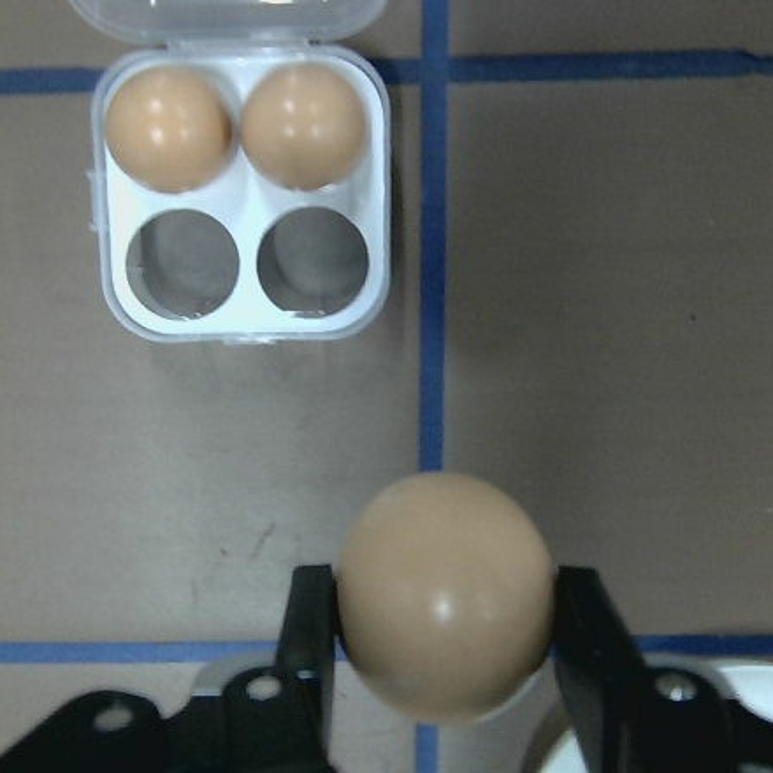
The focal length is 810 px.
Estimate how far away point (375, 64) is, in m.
0.309
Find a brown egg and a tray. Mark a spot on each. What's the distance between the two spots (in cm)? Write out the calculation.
Brown egg: at (445, 592), depth ≈ 13.4 cm
Tray: at (245, 313), depth ≈ 29.3 cm
Offset in the image plane ≈ 7.8 cm
Depth offset = 29.3 - 13.4 = 15.9 cm
Distance = √(offset in the image plane² + depth offset²) = √(7.8² + 15.9²) = 17.7 cm
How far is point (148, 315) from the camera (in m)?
0.295
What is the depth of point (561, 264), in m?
0.322
